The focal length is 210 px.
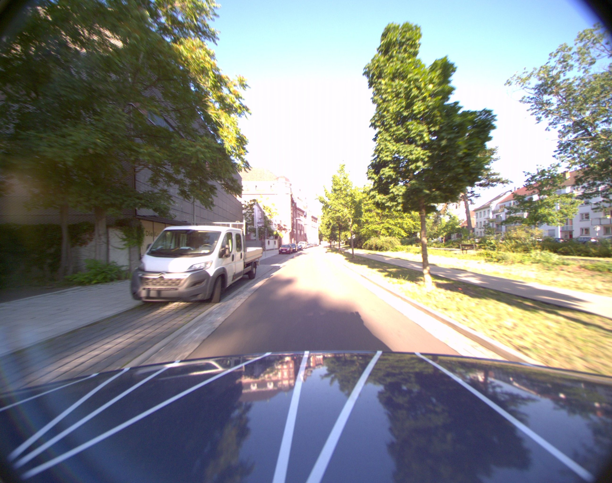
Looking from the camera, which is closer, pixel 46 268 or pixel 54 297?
pixel 54 297

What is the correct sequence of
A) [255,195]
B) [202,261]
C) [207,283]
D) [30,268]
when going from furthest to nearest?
[255,195], [30,268], [202,261], [207,283]

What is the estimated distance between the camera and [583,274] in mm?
7670

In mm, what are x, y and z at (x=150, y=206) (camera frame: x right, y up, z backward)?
(-6101, 1446, -8378)

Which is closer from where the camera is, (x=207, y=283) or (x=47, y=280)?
(x=207, y=283)

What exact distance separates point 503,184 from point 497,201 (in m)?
36.0

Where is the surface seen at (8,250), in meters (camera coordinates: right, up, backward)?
(-11.26, -0.23, -8.10)

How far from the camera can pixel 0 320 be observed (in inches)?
188

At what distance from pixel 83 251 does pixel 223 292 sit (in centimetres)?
713

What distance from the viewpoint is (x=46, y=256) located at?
27.9ft

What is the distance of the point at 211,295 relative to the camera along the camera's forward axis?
17.7 feet

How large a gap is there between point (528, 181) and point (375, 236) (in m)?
29.9

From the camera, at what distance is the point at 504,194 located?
67.4 m

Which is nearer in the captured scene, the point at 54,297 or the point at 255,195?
the point at 54,297

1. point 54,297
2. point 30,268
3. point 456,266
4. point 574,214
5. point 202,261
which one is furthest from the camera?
point 574,214

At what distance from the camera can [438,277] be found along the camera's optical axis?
934 cm

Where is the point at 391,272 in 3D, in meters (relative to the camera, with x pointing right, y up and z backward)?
(4.42, -1.50, -11.29)

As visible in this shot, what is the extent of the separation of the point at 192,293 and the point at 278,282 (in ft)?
15.2

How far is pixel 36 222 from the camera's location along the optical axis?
12.2 metres

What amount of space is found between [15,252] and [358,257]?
21.4 metres

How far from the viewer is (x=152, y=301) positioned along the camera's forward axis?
481cm

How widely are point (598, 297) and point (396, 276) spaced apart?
223 inches

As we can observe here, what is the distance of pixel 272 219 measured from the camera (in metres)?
58.4
